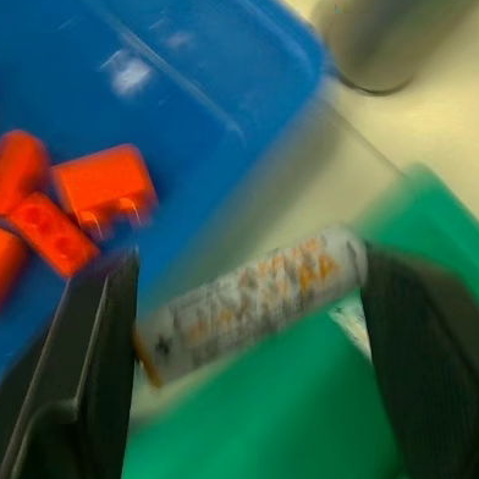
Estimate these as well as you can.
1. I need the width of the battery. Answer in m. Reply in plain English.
The battery measures 0.014 m across.
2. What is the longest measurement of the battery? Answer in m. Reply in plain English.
Taking its longest dimension, the battery measures about 0.048 m.
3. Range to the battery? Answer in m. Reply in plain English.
The battery appears at a camera distance of 0.092 m.
